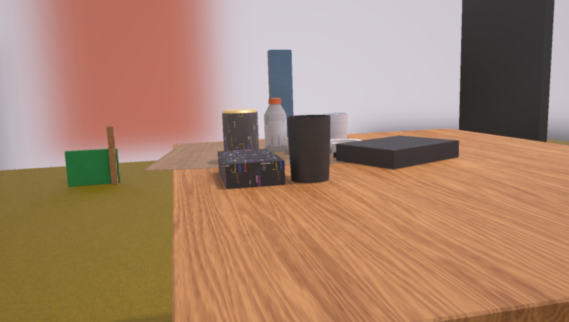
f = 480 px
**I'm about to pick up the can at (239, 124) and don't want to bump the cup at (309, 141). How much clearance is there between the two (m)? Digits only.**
0.174

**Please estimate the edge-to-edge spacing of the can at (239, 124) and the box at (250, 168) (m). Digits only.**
0.069

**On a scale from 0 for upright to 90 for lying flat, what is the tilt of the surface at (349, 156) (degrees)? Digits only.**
0

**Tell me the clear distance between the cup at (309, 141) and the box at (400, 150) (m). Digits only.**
0.131

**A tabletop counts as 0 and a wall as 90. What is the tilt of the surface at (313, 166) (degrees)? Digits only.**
87

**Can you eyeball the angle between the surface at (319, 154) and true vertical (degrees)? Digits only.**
2

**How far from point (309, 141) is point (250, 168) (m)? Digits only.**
0.102

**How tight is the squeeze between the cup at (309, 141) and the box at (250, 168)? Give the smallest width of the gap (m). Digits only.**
0.015

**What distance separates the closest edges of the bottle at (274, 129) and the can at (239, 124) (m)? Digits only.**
0.111

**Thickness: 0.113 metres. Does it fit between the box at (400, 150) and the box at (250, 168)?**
Yes

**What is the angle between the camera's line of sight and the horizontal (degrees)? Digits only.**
9

